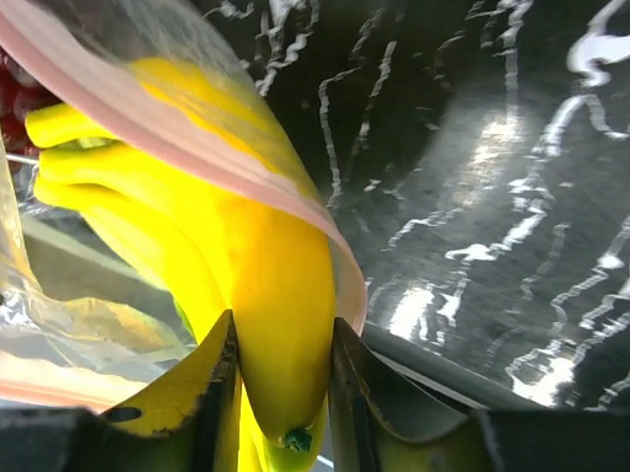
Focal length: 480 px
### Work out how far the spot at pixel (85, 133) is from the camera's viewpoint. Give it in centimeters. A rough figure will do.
18 cm

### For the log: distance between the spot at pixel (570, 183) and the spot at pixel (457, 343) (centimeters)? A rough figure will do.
11 cm

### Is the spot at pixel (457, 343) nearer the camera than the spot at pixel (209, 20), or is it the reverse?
the spot at pixel (209, 20)

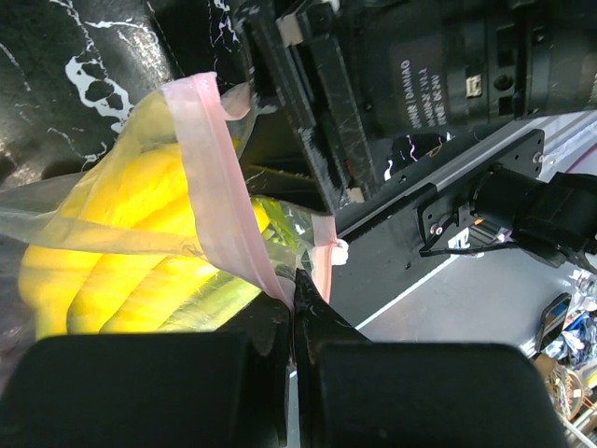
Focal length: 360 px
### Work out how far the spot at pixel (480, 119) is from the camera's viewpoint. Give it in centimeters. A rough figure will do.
14 cm

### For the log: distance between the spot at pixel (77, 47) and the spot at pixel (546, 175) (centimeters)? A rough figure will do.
56 cm

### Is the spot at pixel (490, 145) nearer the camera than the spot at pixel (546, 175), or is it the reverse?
the spot at pixel (490, 145)

